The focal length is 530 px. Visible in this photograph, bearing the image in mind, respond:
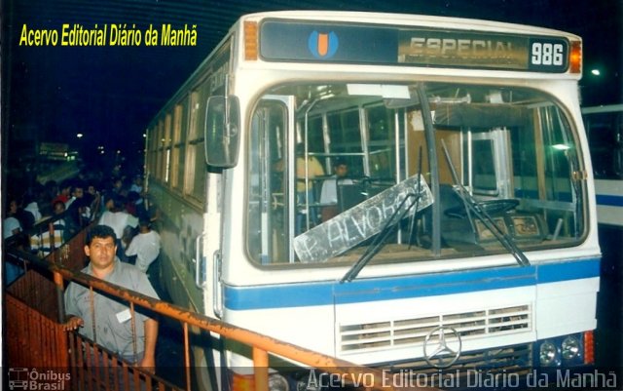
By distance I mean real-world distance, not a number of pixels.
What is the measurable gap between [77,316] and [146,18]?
6.74 metres

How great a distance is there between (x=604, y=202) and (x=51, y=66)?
1341 centimetres

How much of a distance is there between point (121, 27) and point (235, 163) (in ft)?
28.3

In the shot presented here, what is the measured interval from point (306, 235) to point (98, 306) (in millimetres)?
1793

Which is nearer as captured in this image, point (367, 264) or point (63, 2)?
point (367, 264)

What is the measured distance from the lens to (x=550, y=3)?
9.77 meters

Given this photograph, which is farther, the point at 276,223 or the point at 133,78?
the point at 133,78

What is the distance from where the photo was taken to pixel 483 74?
11.1 feet

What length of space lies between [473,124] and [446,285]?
44.3 inches

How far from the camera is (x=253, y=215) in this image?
10.4 feet

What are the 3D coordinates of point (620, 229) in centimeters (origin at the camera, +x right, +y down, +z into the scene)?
(452, 50, 769)

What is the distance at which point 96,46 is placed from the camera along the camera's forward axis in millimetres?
11766

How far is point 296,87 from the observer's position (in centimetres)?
317

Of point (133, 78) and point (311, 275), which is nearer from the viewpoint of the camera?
point (311, 275)

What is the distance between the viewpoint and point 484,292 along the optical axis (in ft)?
10.8

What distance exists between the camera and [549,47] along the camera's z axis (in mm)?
3520

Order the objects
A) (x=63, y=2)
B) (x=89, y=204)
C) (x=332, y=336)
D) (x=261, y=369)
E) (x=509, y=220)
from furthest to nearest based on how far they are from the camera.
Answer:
(x=89, y=204)
(x=63, y=2)
(x=509, y=220)
(x=332, y=336)
(x=261, y=369)

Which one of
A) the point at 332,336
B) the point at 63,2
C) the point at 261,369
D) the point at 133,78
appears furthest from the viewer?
the point at 133,78

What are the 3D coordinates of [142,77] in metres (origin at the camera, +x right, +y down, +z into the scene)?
(-4.85, -3.39, 15.11)

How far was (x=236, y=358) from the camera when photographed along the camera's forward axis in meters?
3.02

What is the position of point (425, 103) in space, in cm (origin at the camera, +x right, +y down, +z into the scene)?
(72, -57, 329)

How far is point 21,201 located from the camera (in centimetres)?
899

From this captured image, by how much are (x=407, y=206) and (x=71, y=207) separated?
8.44 m
